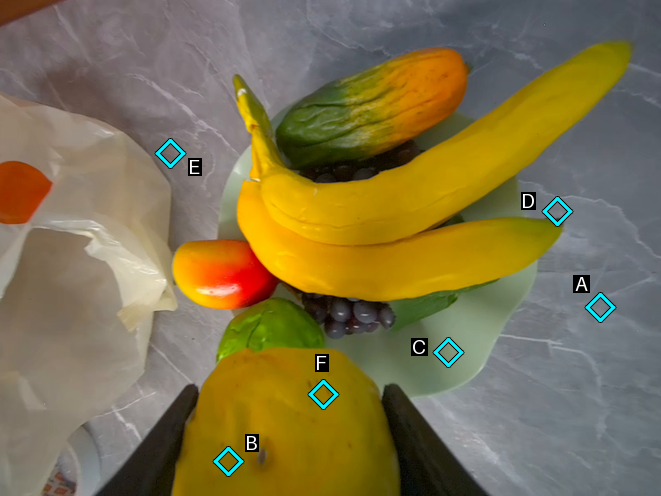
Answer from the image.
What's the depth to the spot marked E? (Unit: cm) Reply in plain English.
The camera is 31.4 centimetres from the spot marked E.

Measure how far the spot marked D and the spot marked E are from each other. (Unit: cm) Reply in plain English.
About 38.5 centimetres apart.

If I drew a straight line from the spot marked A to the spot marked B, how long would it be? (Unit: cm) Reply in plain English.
Roughly 28.2 centimetres in a straight line.

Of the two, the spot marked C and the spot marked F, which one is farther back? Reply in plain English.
The spot marked C.

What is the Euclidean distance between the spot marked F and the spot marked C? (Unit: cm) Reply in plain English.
I get 16.4 centimetres.

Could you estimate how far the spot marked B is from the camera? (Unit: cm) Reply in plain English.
Estimated at 6.3 centimetres.

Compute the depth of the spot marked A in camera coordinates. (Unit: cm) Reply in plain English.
Approximately 23.3 centimetres.

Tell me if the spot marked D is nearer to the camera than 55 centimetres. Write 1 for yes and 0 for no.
1

